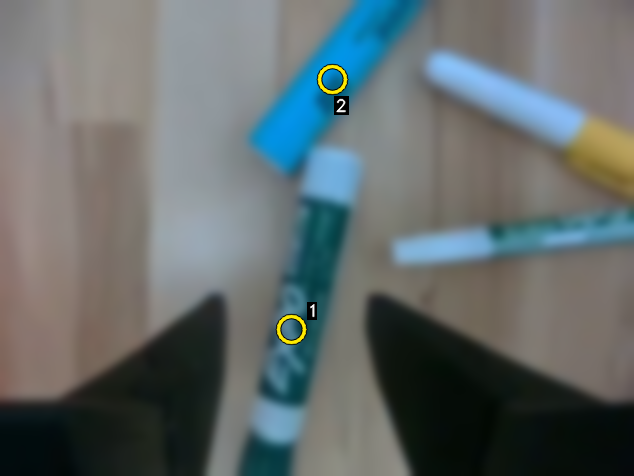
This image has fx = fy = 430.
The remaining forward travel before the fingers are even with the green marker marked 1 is 0.018 m.
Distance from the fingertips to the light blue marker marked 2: 0.074 m.
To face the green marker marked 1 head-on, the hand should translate 0.001 m to the left and 0.015 m down.
